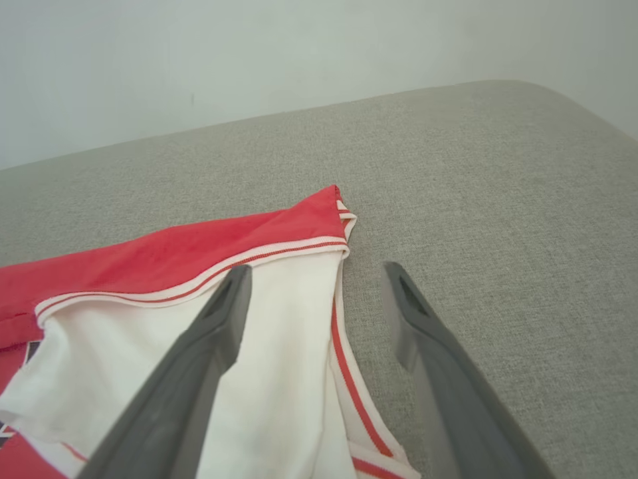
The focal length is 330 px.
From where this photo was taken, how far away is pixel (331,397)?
Maybe 5.5 in.
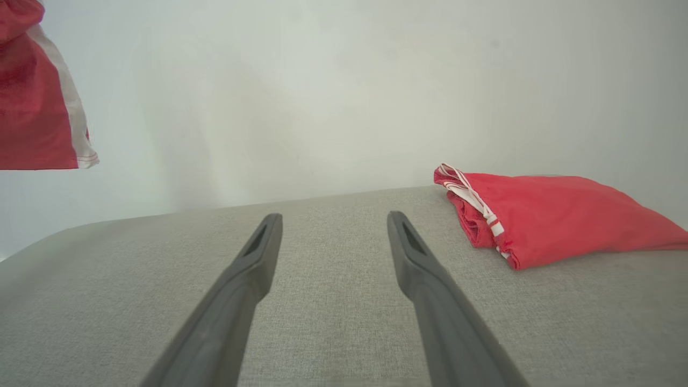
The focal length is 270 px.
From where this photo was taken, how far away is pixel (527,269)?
Maybe 9.3 in.
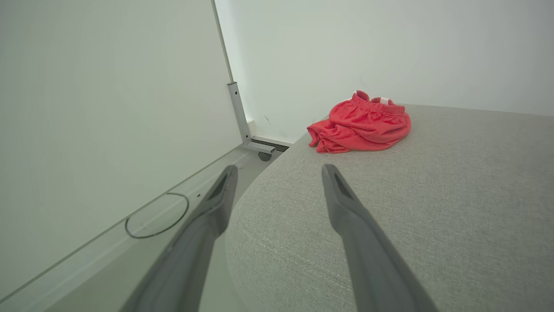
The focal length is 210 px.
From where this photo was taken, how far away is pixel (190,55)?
Maybe 29.5 in.
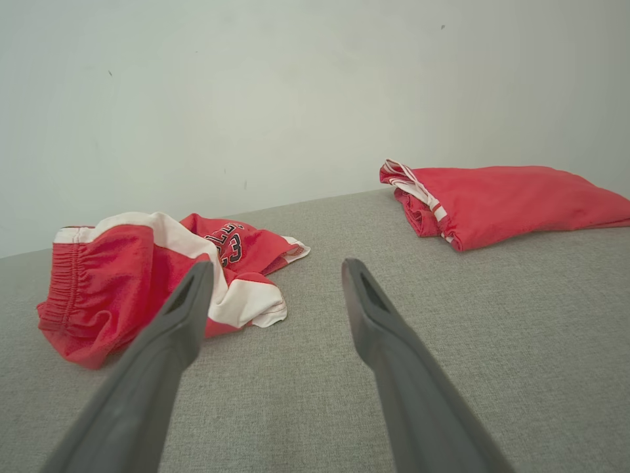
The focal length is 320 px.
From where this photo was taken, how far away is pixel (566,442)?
Maybe 6.2 in.
